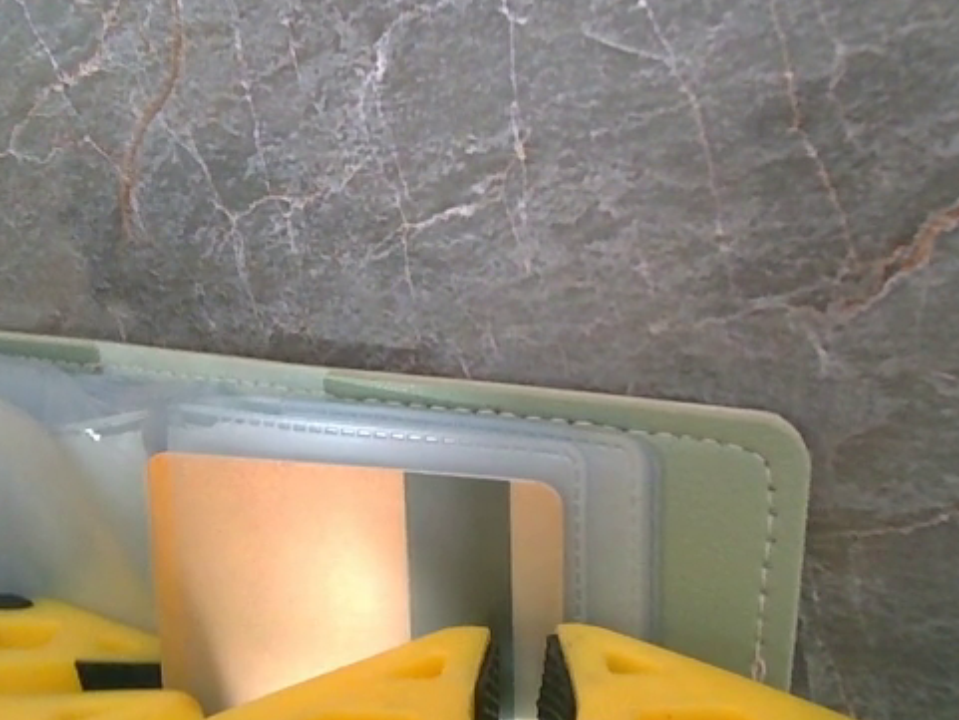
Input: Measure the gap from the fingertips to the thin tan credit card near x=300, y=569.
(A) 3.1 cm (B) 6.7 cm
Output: (A)
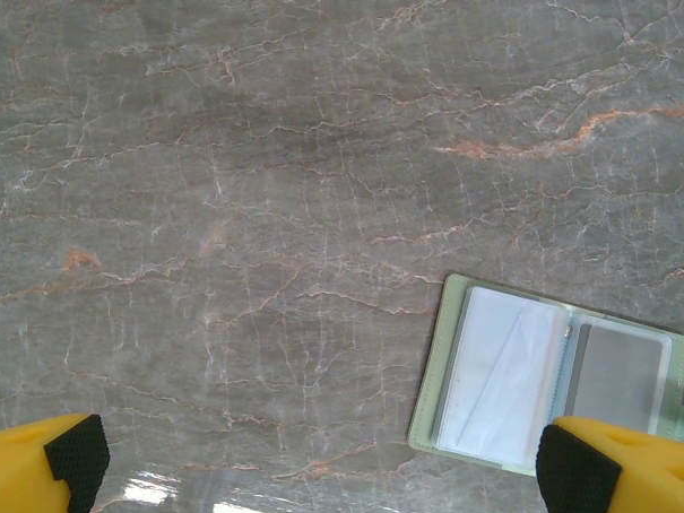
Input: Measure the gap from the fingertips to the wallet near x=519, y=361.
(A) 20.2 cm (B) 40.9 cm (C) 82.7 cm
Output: (A)
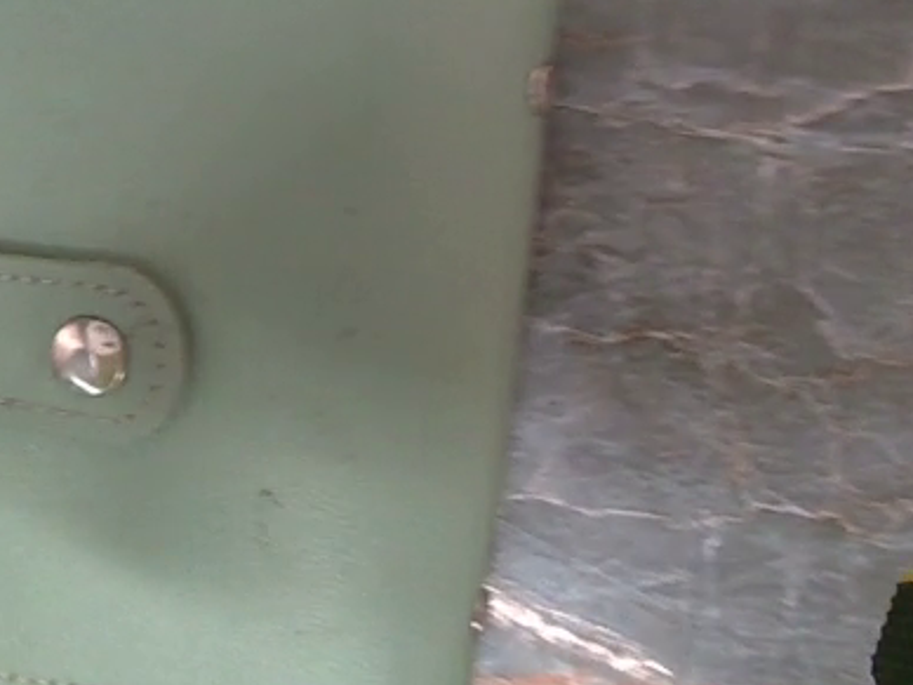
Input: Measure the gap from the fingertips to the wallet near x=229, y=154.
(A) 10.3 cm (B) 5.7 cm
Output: (B)
